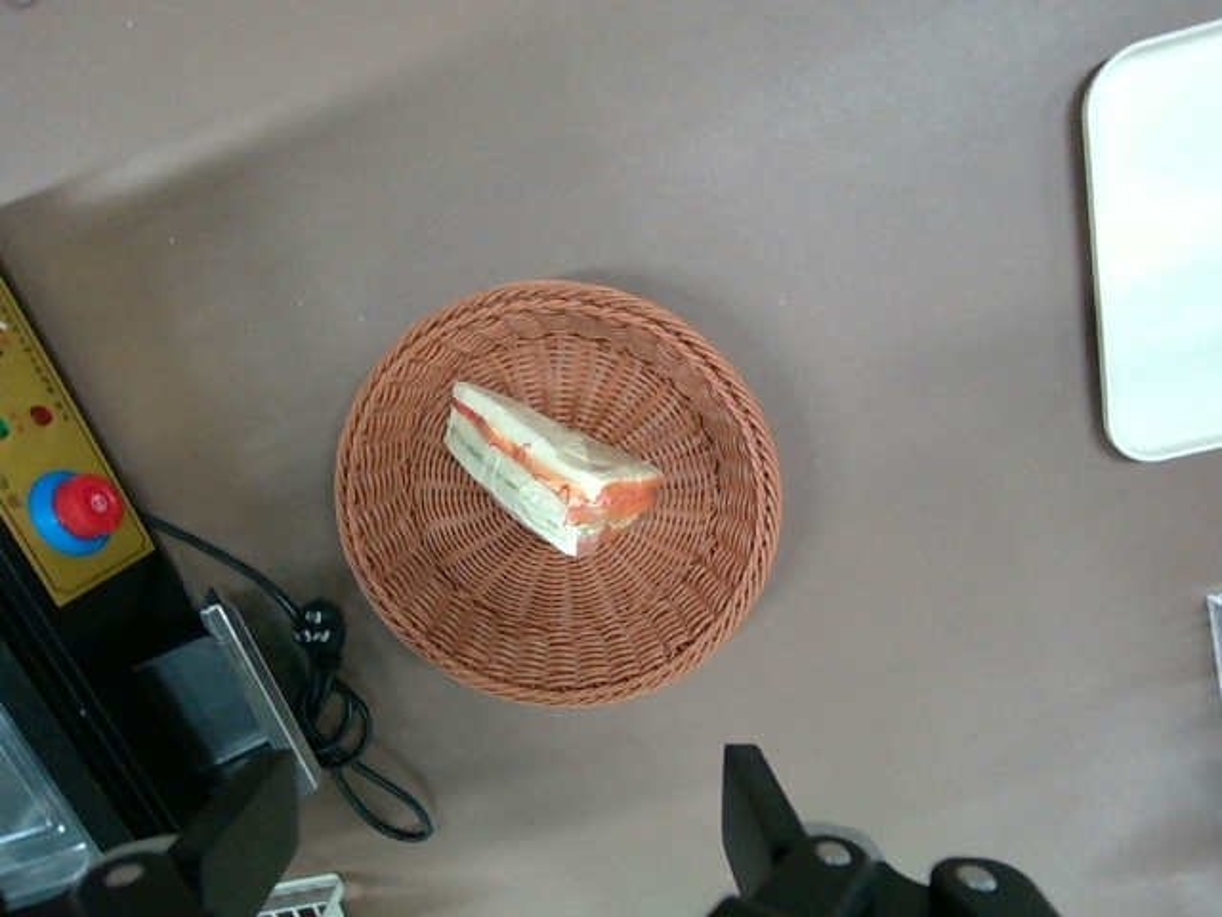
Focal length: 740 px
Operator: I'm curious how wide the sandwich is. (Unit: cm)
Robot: 6.8 cm
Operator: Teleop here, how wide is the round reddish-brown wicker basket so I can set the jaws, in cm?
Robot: 28.8 cm
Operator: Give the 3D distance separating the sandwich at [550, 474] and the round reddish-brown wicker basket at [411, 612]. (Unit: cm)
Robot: 15.0 cm
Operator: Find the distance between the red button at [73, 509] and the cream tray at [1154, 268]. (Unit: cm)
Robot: 70.7 cm
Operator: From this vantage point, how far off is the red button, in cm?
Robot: 46.0 cm
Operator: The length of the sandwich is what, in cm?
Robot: 14.0 cm
